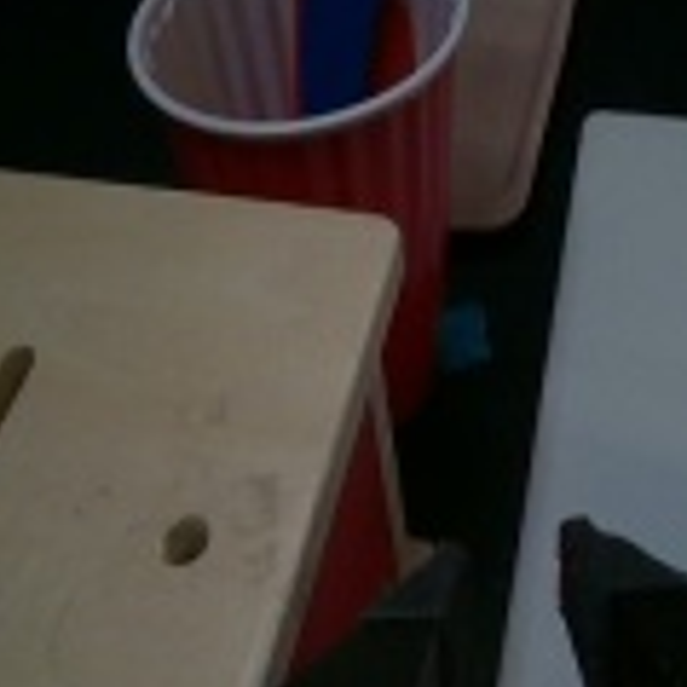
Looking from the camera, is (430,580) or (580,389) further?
(580,389)

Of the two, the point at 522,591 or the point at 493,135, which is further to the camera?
the point at 493,135

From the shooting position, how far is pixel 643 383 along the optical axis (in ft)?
0.983

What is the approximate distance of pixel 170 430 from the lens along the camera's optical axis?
0.185m

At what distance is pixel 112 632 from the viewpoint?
6.36 inches

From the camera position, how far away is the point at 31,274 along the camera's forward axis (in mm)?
220

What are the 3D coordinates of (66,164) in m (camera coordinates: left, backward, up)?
(0.122, -0.435, 0.059)

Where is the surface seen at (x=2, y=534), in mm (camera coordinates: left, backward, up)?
(62, -178, -27)

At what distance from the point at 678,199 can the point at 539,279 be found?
6.5cm

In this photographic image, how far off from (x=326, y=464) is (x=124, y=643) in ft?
0.139

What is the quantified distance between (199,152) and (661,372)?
16.2 cm

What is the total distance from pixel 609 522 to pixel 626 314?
0.236 feet

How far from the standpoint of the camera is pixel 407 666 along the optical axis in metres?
0.100

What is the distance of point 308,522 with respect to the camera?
0.167 meters

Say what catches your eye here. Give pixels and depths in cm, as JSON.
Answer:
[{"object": "box", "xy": [14, 551], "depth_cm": 17.6}]

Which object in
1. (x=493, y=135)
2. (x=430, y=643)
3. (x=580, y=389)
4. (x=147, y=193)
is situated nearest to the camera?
(x=430, y=643)

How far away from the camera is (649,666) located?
0.094 meters

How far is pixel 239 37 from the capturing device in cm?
30.0
